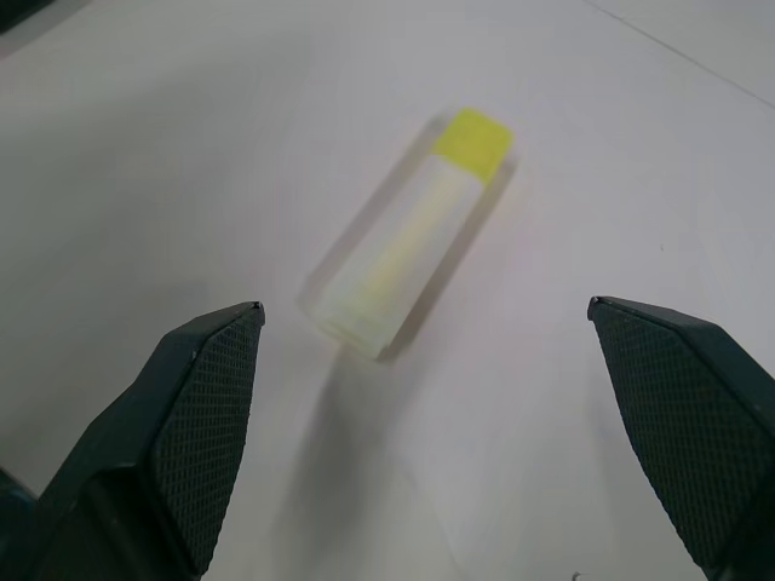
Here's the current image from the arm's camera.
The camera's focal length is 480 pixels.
The camera is separated from the highlighter by 15.3 cm.
The breadth of the highlighter is about 2.5 cm.
